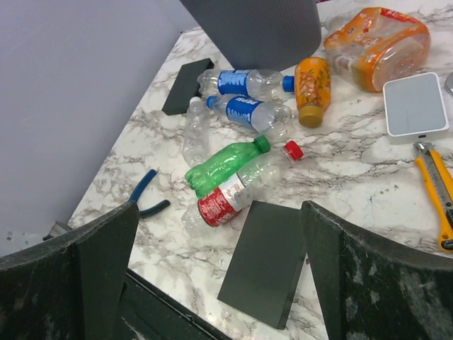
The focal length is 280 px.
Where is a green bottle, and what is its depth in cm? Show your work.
Location: (208, 175)
Opposite edges: (190, 187), (263, 136)
Apparent size = sqrt((263 - 190)**2 + (187 - 136)**2) = 89 px
Real size ~ 15.7 cm
Depth = focal length * real size / apparent size = 280 * 15.7 / 89 = 49.4 cm
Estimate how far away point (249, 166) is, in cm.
44.4
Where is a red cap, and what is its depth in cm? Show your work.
Location: (294, 151)
Opposite edges: (288, 142), (299, 158)
Apparent size = sqrt((299 - 288)**2 + (158 - 142)**2) = 19 px
Real size ~ 3.1 cm
Depth = focal length * real size / apparent size = 280 * 3.1 / 19 = 45.7 cm
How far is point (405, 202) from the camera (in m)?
0.36
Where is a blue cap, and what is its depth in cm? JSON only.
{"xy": [288, 79], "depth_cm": 51.6}
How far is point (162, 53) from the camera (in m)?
0.95
